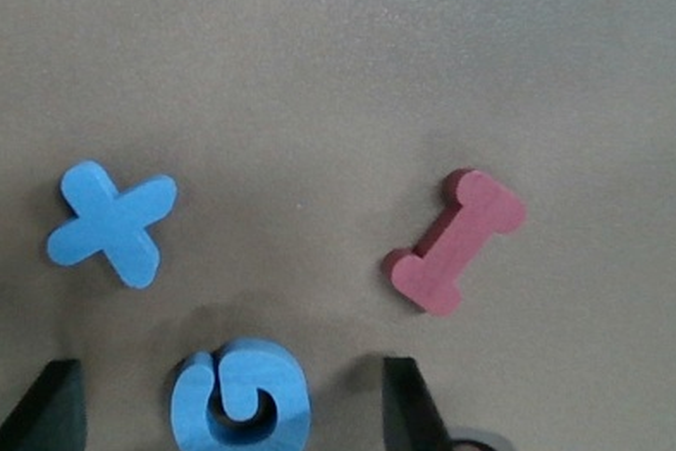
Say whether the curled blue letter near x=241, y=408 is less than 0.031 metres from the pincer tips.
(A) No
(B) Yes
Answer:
B
